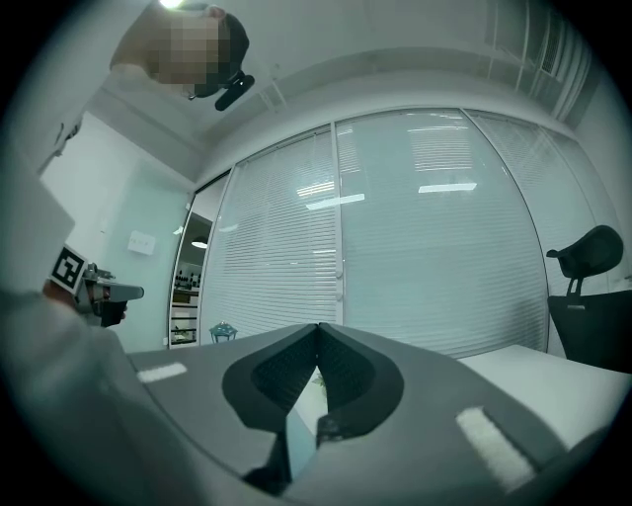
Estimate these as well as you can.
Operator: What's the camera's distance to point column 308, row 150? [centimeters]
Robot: 98.0
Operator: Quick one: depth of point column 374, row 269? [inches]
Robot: 23.8
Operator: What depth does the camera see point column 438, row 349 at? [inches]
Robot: 16.6
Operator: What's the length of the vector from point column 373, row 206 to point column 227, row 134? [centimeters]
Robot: 263.8
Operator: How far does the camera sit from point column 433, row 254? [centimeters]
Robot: 52.4
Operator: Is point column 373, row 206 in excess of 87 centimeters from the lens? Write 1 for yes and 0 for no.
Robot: 0
